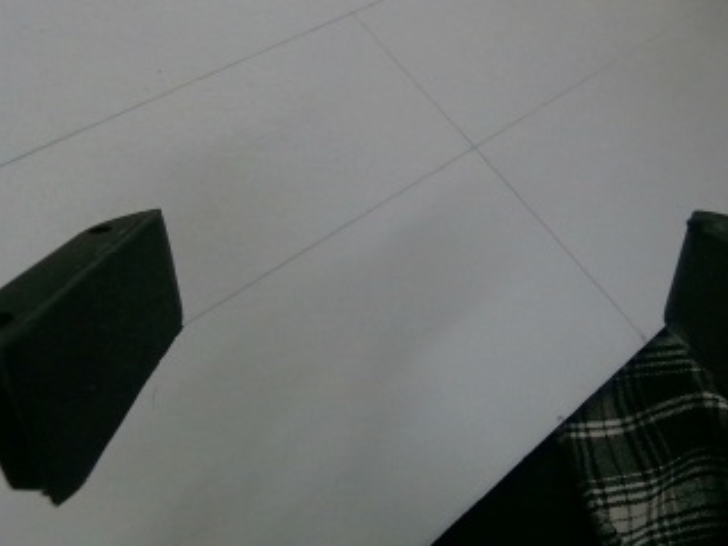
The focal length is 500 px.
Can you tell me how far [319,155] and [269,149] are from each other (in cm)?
2.1

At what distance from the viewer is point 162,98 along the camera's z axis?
0.692 ft

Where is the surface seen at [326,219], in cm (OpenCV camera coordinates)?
(-1.4, -2.1, 19.7)

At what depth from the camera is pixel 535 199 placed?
0.687ft

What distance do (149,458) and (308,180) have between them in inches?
4.52

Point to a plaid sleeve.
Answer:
(706,467)

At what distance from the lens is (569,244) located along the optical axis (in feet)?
0.664

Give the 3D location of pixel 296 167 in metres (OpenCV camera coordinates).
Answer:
(-0.027, -0.043, 0.205)

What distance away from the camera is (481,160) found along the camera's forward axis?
214mm

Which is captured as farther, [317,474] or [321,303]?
[321,303]

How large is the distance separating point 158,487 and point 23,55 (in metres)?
0.184

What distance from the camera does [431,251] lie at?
19.5cm

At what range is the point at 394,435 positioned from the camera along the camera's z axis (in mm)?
168

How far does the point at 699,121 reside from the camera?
23.4 cm

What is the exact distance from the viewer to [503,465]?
0.167 m

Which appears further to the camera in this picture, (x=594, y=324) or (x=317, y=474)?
(x=594, y=324)

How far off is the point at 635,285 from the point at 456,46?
140 millimetres

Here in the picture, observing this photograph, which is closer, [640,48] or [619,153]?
[619,153]
